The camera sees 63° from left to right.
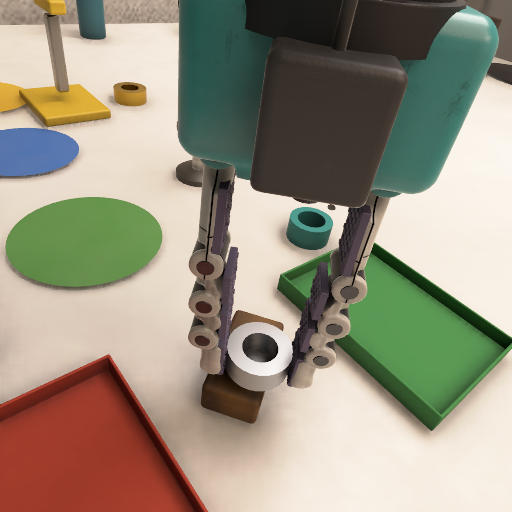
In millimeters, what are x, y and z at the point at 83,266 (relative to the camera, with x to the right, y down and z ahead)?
(-131, 8, 316)

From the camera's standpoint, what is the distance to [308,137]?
0.328 feet

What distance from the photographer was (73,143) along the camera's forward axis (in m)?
0.463

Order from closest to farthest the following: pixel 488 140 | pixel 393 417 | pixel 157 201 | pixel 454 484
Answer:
pixel 454 484 < pixel 393 417 < pixel 157 201 < pixel 488 140

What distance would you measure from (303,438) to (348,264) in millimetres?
123

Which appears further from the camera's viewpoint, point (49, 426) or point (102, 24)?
point (102, 24)

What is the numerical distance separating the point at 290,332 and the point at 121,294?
12.6 cm

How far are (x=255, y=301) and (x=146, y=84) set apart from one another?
477 mm

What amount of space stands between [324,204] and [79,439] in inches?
12.44

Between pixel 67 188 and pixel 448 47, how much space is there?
0.373 metres

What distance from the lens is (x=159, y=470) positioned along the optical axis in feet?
0.684

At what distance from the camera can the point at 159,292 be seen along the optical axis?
0.310 meters

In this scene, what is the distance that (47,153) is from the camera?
1.438 ft

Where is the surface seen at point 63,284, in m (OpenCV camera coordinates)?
(-0.138, 0.020, 0.300)

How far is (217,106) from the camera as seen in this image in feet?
0.390

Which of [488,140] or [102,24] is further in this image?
[102,24]

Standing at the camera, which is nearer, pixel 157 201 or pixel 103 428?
pixel 103 428

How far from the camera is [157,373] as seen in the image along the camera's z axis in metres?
0.258

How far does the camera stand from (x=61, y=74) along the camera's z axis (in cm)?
50.6

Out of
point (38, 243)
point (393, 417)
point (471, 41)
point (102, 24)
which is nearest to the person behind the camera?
point (471, 41)

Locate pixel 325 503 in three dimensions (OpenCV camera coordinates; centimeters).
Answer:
(3.5, 12.6, 21.3)

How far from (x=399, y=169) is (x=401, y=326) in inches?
8.27

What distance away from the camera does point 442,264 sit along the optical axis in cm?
38.6
